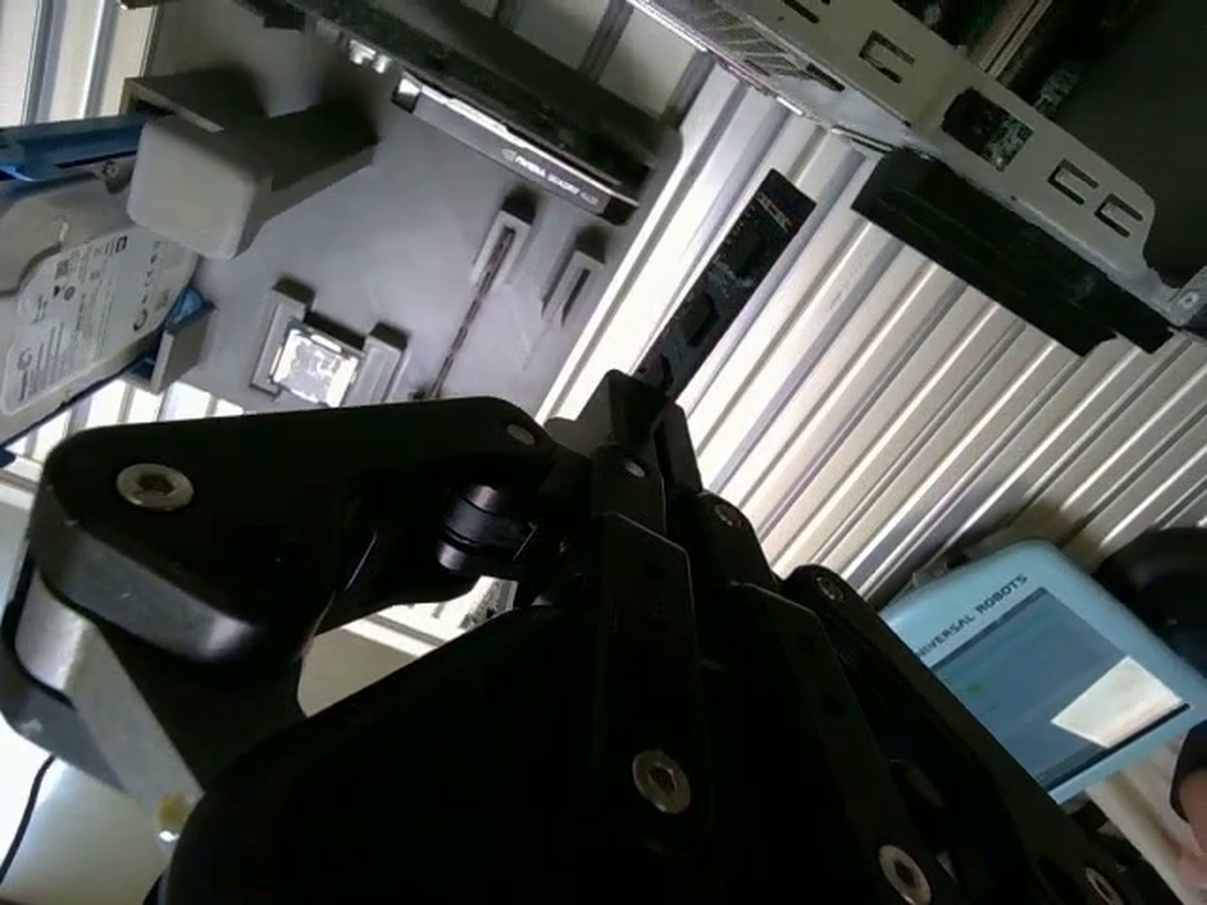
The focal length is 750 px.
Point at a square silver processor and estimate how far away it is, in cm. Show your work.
Position in the image: (315, 368)
Endpoints: (279, 349), (350, 385)
Size in pixels = sqrt((350 - 279)^2 + (385 - 349)^2) = 80 px
Real size: about 3.5 cm
Distance = focal length * real size / size in pixels = 750 * 3.5 / 80 = 32.8 cm
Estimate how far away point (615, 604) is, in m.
0.082
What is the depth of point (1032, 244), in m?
0.192
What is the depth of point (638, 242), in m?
0.340
